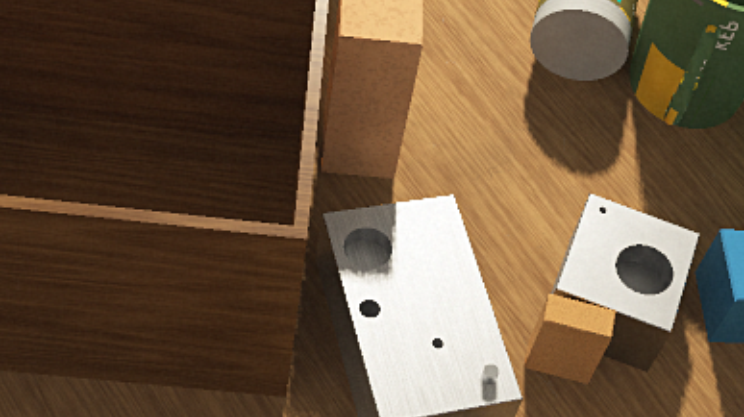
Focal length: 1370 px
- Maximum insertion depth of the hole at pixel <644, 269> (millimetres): 17 millimeters
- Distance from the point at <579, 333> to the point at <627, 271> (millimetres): 69 millimeters
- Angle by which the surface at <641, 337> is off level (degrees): 90 degrees
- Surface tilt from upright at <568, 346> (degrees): 0 degrees
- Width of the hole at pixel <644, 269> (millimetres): 33 millimeters
